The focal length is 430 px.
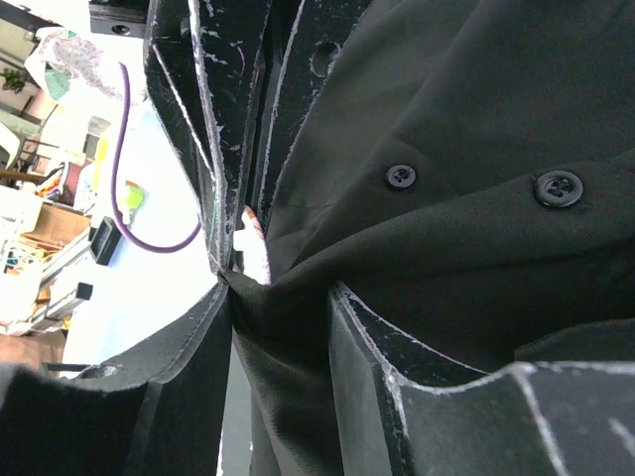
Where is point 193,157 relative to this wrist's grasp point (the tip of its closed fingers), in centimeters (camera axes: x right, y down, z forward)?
(-3.1, -4.7, 0.4)

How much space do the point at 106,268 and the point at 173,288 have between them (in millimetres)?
244

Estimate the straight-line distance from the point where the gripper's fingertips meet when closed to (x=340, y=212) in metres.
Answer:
0.048

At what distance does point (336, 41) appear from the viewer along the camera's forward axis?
0.113 meters

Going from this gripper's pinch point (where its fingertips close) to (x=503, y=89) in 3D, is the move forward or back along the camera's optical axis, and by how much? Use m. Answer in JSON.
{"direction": "forward", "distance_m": 0.071}

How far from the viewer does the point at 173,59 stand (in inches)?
5.37

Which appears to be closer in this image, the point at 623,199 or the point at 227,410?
the point at 623,199

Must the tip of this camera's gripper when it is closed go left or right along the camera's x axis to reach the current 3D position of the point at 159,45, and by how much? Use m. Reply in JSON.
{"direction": "left", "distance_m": 0.037}

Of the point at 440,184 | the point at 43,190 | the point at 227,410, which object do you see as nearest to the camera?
the point at 440,184

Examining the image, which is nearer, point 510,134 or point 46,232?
point 510,134

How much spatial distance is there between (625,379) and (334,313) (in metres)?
0.087

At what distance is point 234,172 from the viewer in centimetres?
12.6

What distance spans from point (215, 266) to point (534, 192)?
10.9 cm

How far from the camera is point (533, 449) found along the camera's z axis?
34 millimetres

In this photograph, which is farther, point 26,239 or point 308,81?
point 26,239

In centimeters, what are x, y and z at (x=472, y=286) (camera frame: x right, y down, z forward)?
(5.4, 1.7, 15.5)

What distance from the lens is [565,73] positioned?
8.60 inches

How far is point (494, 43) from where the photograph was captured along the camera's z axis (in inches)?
8.99

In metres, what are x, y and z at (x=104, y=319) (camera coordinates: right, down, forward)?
(-0.329, 0.127, 0.636)

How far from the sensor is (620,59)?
210 millimetres

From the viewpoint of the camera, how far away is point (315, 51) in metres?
0.113

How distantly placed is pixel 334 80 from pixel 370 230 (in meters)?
0.293

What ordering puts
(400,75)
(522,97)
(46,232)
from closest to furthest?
(522,97) → (400,75) → (46,232)

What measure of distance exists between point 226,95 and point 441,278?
9.5 centimetres

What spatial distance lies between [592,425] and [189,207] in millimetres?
563

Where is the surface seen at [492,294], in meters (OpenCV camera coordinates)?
(0.061, 0.020, 0.156)

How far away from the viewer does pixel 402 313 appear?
0.157 meters
